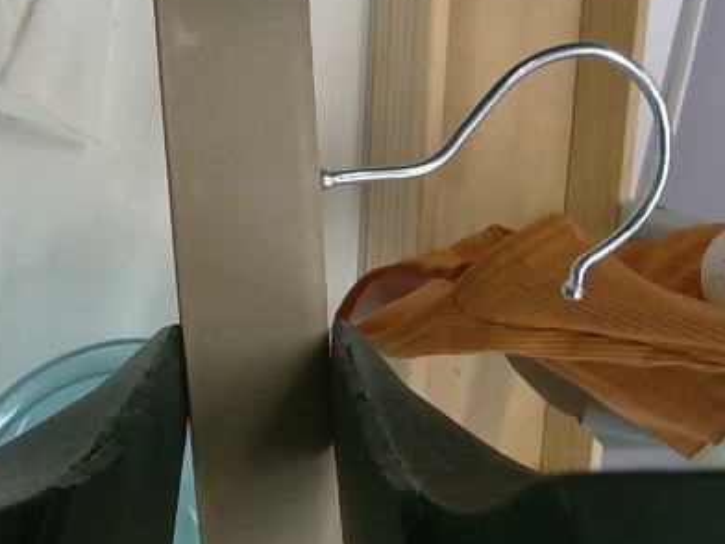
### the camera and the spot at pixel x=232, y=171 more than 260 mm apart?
No.

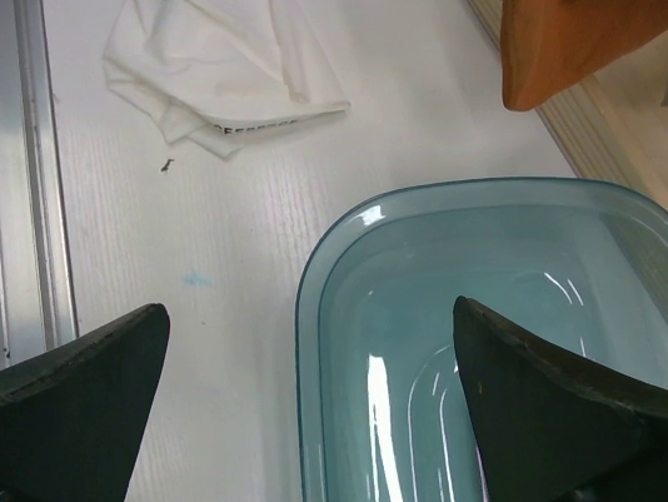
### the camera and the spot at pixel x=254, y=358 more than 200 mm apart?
Yes.

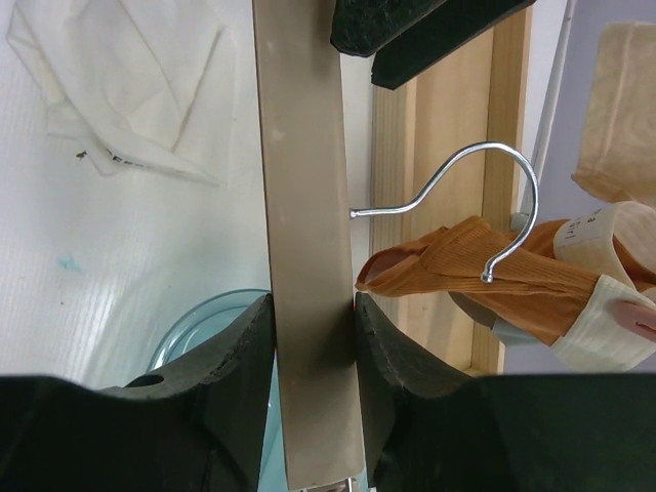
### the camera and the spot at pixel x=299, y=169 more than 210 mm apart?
No.

